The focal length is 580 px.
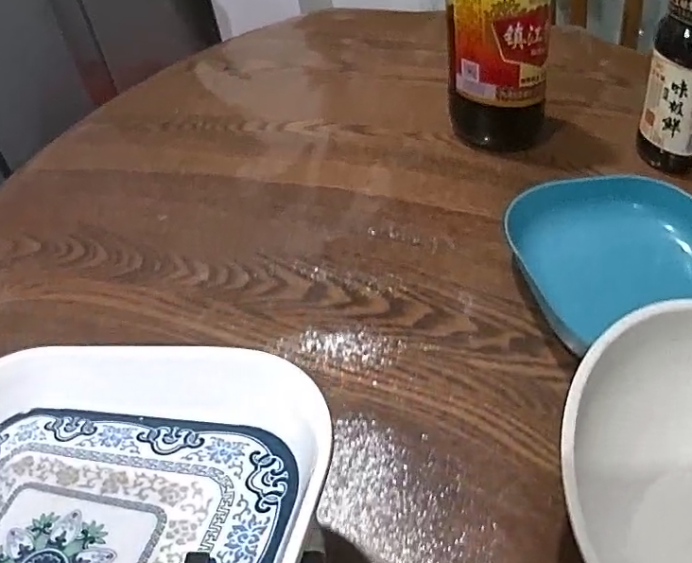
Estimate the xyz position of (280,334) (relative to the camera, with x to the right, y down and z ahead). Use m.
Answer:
(-0.031, 0.025, 0.271)

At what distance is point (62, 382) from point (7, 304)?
0.178 meters

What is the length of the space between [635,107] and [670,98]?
10.6cm

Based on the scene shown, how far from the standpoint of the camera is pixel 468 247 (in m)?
0.304

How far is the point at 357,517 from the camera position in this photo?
0.668 ft

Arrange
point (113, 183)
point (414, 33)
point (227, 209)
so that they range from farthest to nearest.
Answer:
point (414, 33) → point (113, 183) → point (227, 209)

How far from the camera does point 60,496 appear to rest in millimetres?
142

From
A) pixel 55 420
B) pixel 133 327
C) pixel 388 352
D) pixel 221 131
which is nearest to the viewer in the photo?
pixel 55 420

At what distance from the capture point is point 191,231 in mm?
334

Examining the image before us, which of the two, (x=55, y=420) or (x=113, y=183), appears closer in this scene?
(x=55, y=420)

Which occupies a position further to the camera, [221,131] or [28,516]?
[221,131]

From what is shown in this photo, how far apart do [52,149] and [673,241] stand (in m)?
0.458

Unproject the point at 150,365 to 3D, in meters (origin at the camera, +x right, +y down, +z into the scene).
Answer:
(-0.057, 0.024, 0.163)

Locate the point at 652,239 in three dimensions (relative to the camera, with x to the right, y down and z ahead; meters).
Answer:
(0.168, -0.031, 0.290)

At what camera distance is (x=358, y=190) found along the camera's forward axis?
346 mm

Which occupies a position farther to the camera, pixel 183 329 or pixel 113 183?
pixel 113 183

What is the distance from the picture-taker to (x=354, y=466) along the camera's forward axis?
21.9 cm

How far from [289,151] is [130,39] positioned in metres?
0.988

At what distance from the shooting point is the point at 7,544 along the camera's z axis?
0.427 feet

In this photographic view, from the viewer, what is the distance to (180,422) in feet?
0.522

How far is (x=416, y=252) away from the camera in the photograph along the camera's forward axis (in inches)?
11.98

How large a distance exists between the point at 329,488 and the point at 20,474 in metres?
0.115

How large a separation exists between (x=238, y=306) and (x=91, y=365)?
0.397ft
